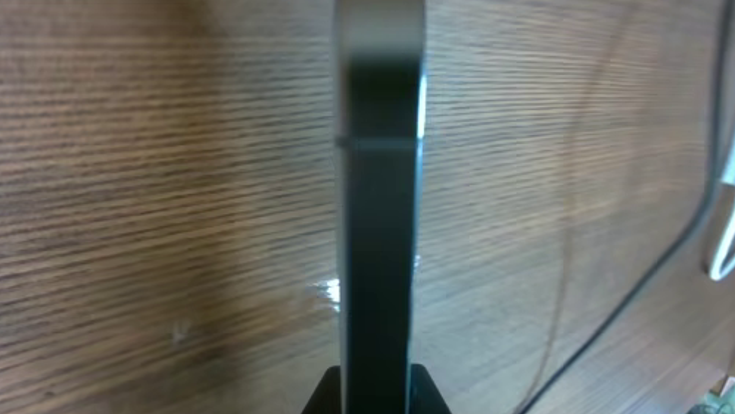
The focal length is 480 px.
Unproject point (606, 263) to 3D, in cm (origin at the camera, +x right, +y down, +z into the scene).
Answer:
(14.9, 3.5, 29.1)

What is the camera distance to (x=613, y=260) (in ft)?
0.97

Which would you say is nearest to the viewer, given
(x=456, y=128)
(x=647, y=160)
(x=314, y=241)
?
(x=314, y=241)

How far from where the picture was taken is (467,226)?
0.19 m

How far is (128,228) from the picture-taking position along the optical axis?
0.12 meters

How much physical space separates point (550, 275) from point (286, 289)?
0.525ft

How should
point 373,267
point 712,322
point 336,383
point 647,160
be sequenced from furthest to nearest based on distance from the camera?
point 712,322, point 647,160, point 336,383, point 373,267

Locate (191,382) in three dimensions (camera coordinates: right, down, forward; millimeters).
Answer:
(-52, 52, 140)

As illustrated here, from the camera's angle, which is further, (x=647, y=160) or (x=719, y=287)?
(x=719, y=287)

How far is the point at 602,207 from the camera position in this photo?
26.0 centimetres

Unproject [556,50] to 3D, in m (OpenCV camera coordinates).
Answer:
(0.075, -0.062, 0.189)

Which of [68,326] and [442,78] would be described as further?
[442,78]

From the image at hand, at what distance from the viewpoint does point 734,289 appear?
0.55 m

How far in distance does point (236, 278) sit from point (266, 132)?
43 mm

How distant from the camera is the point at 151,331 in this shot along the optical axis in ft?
0.42

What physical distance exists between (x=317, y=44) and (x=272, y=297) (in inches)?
2.96

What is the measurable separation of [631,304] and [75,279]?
0.36m

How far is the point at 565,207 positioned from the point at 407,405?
0.20m

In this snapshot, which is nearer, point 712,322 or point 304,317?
point 304,317

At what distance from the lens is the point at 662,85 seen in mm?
253

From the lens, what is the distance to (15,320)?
0.11 m

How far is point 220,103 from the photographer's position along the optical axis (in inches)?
4.65

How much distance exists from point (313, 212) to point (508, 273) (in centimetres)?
11.9
